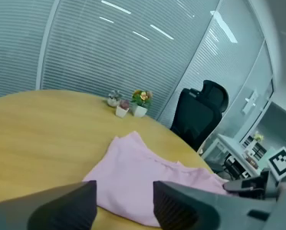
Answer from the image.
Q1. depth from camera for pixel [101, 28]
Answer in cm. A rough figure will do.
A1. 64

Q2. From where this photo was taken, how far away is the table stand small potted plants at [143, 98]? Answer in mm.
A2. 607

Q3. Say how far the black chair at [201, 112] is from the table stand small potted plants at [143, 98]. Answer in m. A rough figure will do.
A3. 0.45

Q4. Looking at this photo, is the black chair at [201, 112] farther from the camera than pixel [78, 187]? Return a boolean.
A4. true

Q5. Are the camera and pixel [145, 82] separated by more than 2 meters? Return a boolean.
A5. false

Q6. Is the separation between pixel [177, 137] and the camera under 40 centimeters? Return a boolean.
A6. false

